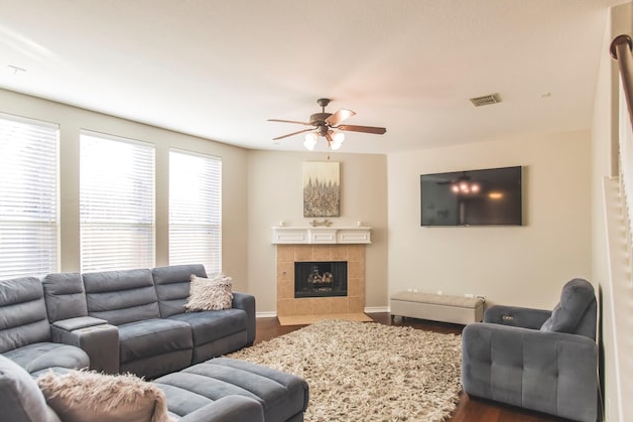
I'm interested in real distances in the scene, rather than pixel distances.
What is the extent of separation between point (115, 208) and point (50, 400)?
340 cm

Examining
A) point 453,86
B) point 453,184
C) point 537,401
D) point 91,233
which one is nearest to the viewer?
point 537,401

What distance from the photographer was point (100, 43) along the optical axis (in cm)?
254

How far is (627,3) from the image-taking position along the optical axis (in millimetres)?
2039

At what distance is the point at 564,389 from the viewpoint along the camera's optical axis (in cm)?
254

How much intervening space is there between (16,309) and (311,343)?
2804mm

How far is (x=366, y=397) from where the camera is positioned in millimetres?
2927

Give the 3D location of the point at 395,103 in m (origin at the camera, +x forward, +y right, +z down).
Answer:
(3.71, 0.80, -1.09)

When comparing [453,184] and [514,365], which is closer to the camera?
[514,365]

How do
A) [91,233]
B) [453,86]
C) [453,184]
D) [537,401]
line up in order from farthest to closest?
[453,184] → [91,233] → [453,86] → [537,401]

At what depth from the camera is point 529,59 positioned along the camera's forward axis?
274 centimetres

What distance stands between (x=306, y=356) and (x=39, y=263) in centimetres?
282

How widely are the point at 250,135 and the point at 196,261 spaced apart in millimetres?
1953

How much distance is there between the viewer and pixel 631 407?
63.1 inches

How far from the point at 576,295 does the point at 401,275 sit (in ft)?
11.6

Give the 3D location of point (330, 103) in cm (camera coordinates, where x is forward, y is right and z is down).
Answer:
(371, 14, -109)

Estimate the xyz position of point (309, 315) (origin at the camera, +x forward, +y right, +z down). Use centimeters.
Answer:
(585, -10, 168)

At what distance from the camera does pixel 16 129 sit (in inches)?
136

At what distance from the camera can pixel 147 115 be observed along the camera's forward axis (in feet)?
13.8

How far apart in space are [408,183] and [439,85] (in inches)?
115

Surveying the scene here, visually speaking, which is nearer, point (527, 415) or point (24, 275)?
point (527, 415)

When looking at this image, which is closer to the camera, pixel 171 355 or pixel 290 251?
pixel 171 355

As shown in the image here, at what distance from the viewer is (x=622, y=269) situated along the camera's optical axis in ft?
6.46
